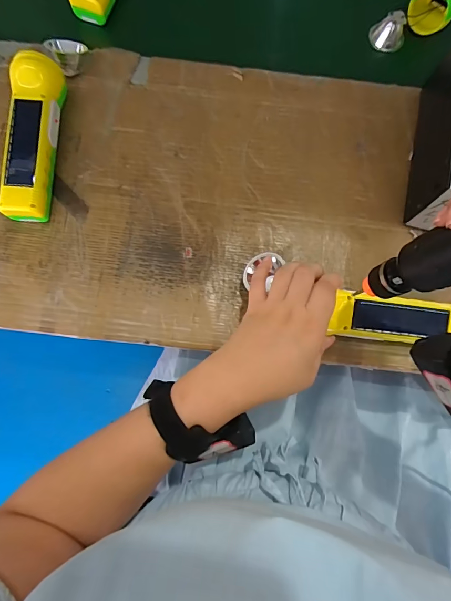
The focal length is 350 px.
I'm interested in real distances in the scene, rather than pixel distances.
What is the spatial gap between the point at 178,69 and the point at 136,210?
7.28 inches

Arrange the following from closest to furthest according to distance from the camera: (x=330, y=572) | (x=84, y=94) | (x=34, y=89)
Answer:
(x=330, y=572)
(x=34, y=89)
(x=84, y=94)

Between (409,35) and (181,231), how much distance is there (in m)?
0.395

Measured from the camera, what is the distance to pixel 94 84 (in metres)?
0.411

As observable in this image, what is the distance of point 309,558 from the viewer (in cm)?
16.8

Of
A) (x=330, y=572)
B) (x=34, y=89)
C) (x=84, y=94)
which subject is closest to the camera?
(x=330, y=572)

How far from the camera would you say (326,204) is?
0.383 meters

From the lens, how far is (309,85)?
41.1 cm

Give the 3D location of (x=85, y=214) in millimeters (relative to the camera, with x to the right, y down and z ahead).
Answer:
(-150, -92, 372)

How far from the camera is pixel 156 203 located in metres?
0.379

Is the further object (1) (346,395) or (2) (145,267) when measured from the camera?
(1) (346,395)

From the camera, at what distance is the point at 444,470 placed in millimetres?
406

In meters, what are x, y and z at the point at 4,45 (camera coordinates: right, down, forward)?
(-0.263, -0.303, 0.418)

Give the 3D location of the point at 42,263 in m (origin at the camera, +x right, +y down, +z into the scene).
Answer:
(-0.187, -0.038, 0.355)

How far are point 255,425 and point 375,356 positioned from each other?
0.142 m

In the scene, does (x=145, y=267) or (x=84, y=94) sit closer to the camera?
(x=145, y=267)

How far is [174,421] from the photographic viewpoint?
27.1 cm

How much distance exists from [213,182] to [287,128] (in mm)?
108

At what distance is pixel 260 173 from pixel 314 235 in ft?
0.303

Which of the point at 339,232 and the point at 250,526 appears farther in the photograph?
the point at 339,232

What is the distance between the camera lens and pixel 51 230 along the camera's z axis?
1.206 feet

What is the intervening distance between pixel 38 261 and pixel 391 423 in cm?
44.8

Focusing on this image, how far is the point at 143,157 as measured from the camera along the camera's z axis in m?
0.389
